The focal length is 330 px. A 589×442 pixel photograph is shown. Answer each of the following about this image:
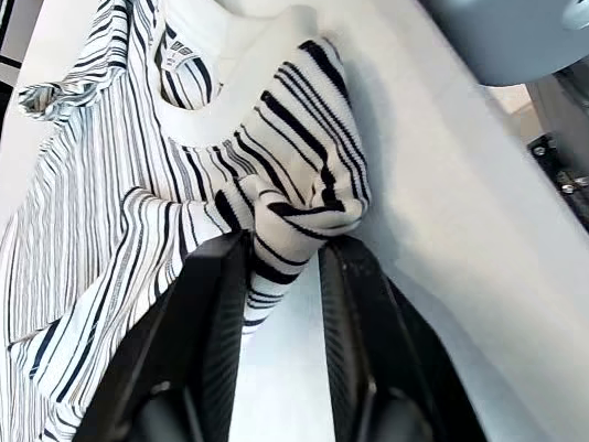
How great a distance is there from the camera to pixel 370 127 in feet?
0.310

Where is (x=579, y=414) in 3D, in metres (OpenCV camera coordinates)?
(0.055, 0.038, 0.064)

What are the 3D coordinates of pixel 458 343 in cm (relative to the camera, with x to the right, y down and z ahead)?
(3.9, 2.9, 7.8)

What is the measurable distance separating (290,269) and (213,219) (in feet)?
0.143

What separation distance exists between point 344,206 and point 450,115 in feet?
0.115

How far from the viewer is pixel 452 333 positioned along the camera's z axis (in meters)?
0.079

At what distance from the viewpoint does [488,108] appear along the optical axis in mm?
80

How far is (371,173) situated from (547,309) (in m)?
0.050

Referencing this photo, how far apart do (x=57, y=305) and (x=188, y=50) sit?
213 millimetres

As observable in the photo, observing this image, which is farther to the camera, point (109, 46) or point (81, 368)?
point (109, 46)

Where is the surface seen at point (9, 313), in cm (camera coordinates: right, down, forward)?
(-30.6, 9.9, 35.6)

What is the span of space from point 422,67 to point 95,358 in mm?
177

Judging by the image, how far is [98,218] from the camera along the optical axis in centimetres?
22.4

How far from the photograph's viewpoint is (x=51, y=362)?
6.70 inches

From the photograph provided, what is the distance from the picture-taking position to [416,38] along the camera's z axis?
91 mm

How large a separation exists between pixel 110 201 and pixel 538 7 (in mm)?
234

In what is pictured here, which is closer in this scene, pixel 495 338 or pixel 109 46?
pixel 495 338

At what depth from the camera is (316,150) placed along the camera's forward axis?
0.093 metres

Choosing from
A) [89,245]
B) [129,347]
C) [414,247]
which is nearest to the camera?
[129,347]

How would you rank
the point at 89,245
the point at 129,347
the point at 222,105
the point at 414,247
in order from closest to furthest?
the point at 129,347, the point at 414,247, the point at 222,105, the point at 89,245

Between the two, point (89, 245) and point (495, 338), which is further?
point (89, 245)

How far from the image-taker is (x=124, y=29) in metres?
0.250

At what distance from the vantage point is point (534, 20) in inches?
4.88
